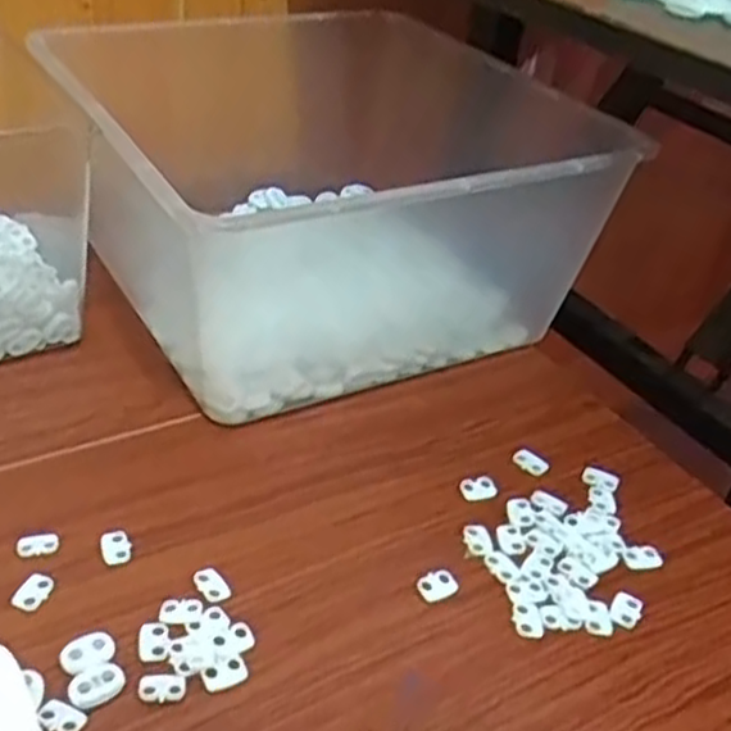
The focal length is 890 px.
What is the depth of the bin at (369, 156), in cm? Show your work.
Edge pixels: (91, 184), (654, 152)
True size ≈ 37.9 cm
Size in pixels = √((654 - 91)² + (184 - 152)²) = 564 px
Depth = focal length × true size / size in pixels = 890 × 37.9 / 564 = 59.8 cm
